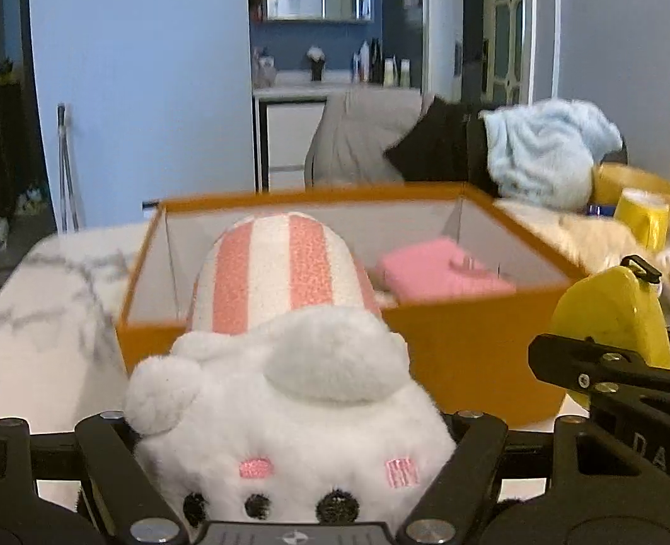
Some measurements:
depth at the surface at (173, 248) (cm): 36
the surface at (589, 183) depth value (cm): 67
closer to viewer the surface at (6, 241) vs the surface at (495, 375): surface at (495, 375)
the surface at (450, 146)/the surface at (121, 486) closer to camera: surface at (121, 486)
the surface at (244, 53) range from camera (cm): 145
